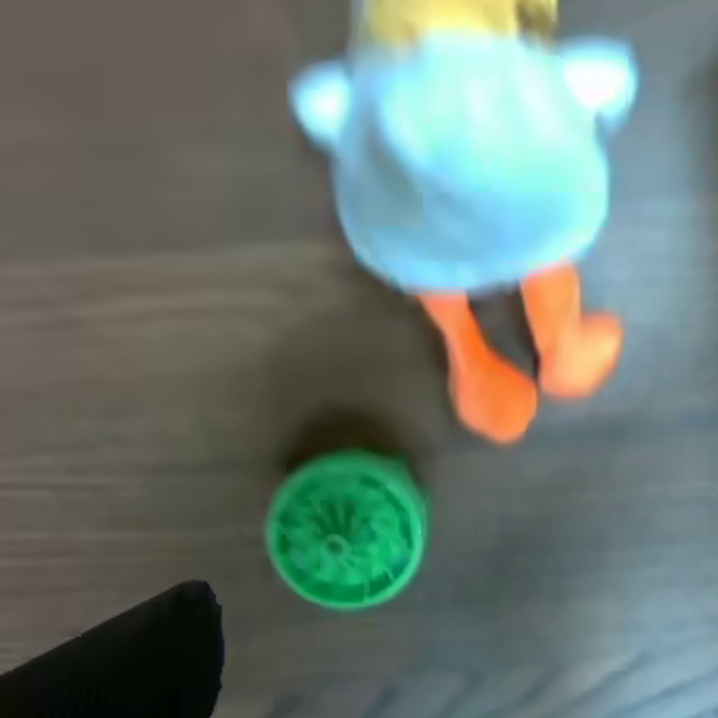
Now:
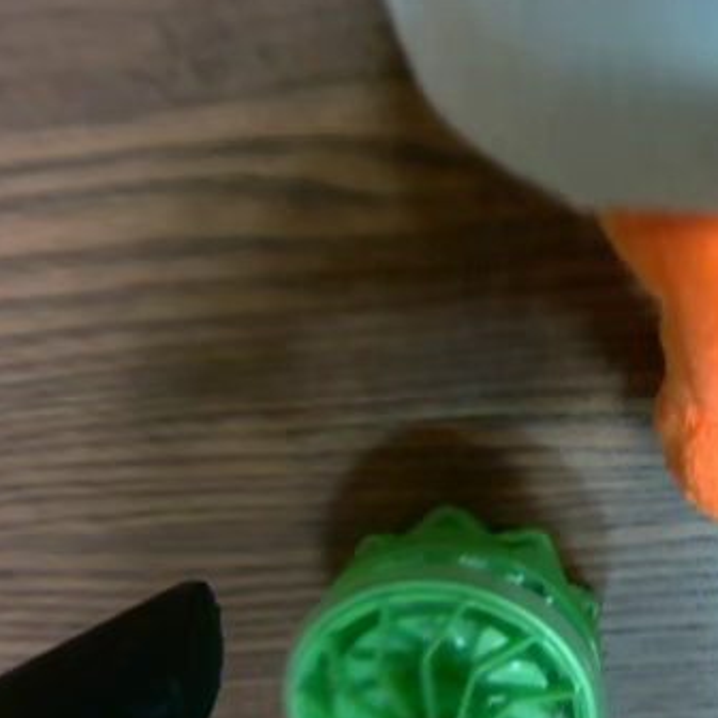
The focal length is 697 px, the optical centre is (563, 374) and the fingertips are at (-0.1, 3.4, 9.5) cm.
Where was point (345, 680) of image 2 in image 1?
[298, 513]
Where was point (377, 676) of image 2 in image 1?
[314, 510]
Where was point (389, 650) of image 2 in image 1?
[322, 499]
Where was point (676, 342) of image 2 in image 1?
[448, 348]
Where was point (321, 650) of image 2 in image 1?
[287, 498]
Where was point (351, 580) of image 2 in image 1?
[303, 468]
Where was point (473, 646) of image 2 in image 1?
[360, 493]
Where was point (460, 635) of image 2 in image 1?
[354, 490]
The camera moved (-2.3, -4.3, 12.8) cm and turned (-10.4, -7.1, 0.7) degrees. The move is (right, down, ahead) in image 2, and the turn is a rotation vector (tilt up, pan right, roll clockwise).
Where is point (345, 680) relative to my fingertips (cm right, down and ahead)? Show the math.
In image 1: (298, 513)
Lens distortion: small
Without the rotation = (298, 513) rotated by (10.4, 7.1, -0.7) degrees = (398, 384)
Disparity in y = 384 - 680 = -296 px
Pixels from centre = 384 - 374 = 10 px
Depth = (focal length * move down - pixels from centre * move ahead) / disparity = (697 * (-4.3) - 10 * 12.8) / (-296) = (-2997.1 - 128) / (-296) = -3125.1 / (-296) = 10.6 cm
Right of the camera = (x - centre x) * depth / focal length = (345 - 563) * 10.6 / 697 = -3.3 cm
Down from the camera = (y - centre y) * depth / focal length = (680 - 374) * 10.6 / 697 = 4.7 cm
Offset = (right, down, depth) - fingertips = (-3.3, 4.7, 10.6) - (-0.1, 3.4, 9.5) = (-3.2, 1.3, 1.1) cm
Would closing now pinch that exact spot? maybe
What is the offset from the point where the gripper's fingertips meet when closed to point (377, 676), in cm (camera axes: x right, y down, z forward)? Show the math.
In image 1: (314, 510)
Lens distortion: small
Without the rotation = (314, 510) rotated by (10.4, 7.1, -0.7) degrees = (412, 382)
Disparity in y = 382 - 676 = -294 px
Pixels from centre = 382 - 374 = 8 px
Depth = (focal length * move down - pixels from centre * move ahead) / disparity = (697 * (-4.3) - 8 * 12.8) / (-294) = (-2997.1 - 102.4) / (-294) = -3099.5 / (-294) = 10.5 cm
Right of the camera = (x - centre x) * depth / focal length = (377 - 563) * 10.5 / 697 = -2.8 cm
Down from the camera = (y - centre y) * depth / focal length = (676 - 374) * 10.5 / 697 = 4.5 cm
Offset = (right, down, depth) - fingertips = (-2.8, 4.5, 10.5) - (-0.1, 3.4, 9.5) = (-2.7, 1.1, 1.0) cm
Would closing now pinch that exact spot? maybe
